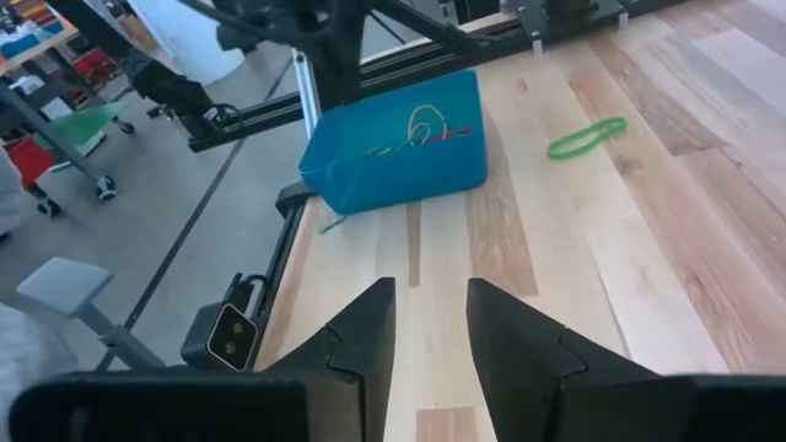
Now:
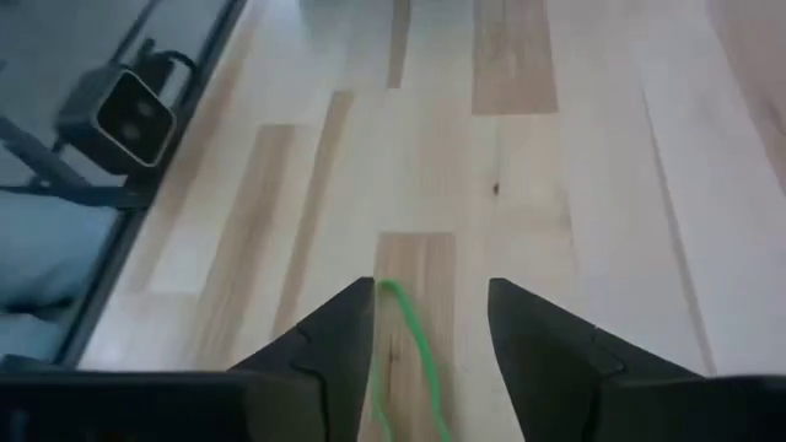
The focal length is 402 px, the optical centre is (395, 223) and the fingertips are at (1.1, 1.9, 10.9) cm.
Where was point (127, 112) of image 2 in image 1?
[227, 334]
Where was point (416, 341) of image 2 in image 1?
out of view
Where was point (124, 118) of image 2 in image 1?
[225, 339]
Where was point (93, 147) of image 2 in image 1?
[204, 365]
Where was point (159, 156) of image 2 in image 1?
[247, 361]
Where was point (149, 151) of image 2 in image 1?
[241, 359]
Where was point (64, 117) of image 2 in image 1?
[187, 347]
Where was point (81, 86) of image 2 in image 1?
[197, 323]
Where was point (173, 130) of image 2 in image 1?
[256, 336]
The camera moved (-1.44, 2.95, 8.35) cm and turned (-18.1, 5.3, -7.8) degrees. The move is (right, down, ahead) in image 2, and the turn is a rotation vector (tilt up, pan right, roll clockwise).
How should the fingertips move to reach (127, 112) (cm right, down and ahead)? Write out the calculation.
In image 1: (227, 334)
Lens distortion: small
With the camera's turn undone = (227, 334) rotated by (18.1, -5.3, 7.8) degrees = (181, 180)
Shift in y = 180 - 112 = 68 px
Pixels from centre = 180 - 223 = -43 px
Depth = (focal length * move down - pixels from centre * move ahead) / shift = (402 * 2.95 - (-43) * 8.35) / 68 = (1185.9 - (-359.05)) / 68 = 1544.95 / 68 = 22.7 cm
Right of the camera ≈ -15.4 cm
Down from the camera ≈ -6.4 cm
From the fingertips = (right, down, depth) - fingertips = (-15.4, -6.4, 22.7) - (1.1, 1.9, 10.9) = (-16.5, -8.3, 11.8) cm
Between the fingers? no
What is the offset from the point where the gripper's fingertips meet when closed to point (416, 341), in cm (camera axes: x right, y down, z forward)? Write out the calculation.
In image 1: out of view, so can't triangulate
Depth by eye ≈ 17.3 cm
Right of the camera = (x - centre x) * depth / focal length = (416 - 395) * 17.3 / 402 = 0.9 cm
Down from the camera = (y - centre y) * depth / focal length = (341 - 223) * 17.3 / 402 = 5.1 cm
From the fingertips = (right, down, depth) - fingertips = (0.9, 5.1, 17.3) - (1.1, 1.9, 10.9) = (-0.2, 3.2, 6.4) cm
Between the fingers? no
